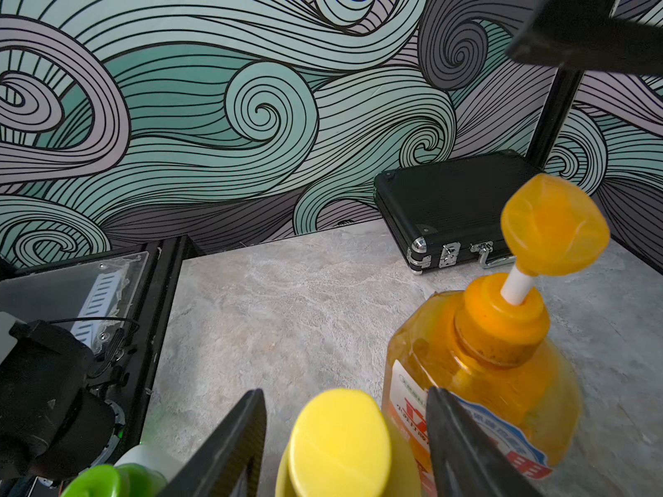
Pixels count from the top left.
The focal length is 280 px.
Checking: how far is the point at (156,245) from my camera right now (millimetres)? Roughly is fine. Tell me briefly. Depth: 514 mm.
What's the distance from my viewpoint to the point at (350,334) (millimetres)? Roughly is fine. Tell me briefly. Close to 365 mm.
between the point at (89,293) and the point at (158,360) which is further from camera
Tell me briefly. The point at (89,293) sits farther back.
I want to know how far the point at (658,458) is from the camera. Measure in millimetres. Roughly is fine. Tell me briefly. 250 mm.
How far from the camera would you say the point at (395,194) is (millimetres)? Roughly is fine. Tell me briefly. 472 mm, roughly.
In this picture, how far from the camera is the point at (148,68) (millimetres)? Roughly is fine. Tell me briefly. About 374 mm from the camera.
